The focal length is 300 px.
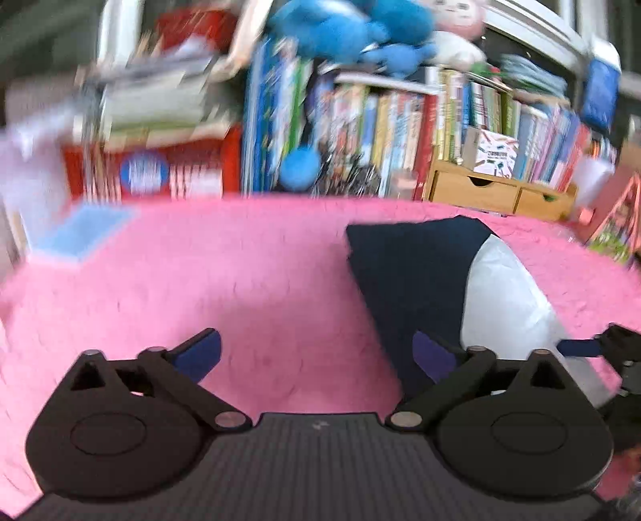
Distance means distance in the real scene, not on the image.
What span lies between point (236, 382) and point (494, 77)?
0.817 metres

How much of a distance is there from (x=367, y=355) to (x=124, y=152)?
48.9 cm

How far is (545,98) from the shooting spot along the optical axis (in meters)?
0.537

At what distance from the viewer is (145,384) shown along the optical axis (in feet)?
0.245

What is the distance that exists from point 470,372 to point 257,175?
0.482m

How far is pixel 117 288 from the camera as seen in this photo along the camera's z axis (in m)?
0.293

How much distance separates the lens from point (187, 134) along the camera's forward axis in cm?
38.3

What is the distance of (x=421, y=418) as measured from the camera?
0.197 feet

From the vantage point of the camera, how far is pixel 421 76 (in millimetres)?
512

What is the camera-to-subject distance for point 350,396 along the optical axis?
8.77 inches

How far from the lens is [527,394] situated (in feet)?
0.192

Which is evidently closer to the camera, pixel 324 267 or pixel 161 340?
pixel 161 340

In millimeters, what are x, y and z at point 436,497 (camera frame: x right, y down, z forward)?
(21, 42, 37)

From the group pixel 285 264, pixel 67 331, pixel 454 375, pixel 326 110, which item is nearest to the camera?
pixel 454 375

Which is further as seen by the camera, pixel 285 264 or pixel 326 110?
pixel 326 110

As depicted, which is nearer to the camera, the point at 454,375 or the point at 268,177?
the point at 454,375

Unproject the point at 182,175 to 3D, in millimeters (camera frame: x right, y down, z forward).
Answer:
(-234, -143, 457)

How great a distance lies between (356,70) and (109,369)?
1.845 ft

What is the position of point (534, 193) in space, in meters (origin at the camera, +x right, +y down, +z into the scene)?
(0.544, -0.167, 0.600)

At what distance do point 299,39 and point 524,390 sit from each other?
538 millimetres

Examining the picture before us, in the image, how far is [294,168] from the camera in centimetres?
49.9

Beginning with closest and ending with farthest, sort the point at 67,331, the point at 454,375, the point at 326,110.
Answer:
the point at 454,375
the point at 67,331
the point at 326,110

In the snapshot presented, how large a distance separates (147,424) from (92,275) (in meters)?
0.356
